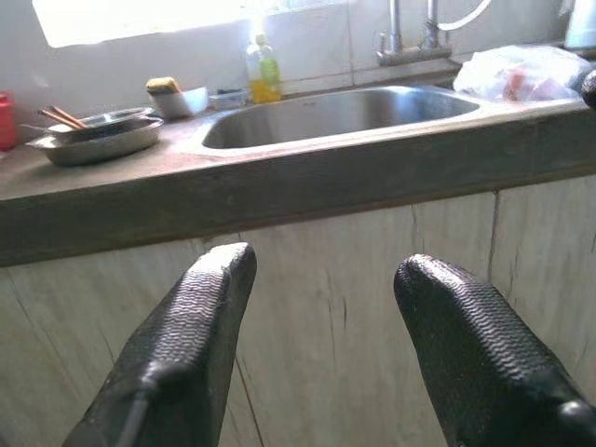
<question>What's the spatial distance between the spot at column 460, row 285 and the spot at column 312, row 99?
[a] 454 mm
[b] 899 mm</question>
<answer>b</answer>
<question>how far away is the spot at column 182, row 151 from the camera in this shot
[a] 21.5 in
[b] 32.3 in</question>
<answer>a</answer>
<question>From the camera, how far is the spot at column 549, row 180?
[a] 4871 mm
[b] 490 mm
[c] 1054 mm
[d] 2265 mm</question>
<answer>b</answer>
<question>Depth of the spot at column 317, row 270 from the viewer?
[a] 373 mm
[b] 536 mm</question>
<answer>b</answer>
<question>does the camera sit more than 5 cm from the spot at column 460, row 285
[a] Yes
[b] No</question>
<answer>a</answer>
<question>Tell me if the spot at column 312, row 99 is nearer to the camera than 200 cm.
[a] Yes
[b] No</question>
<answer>a</answer>
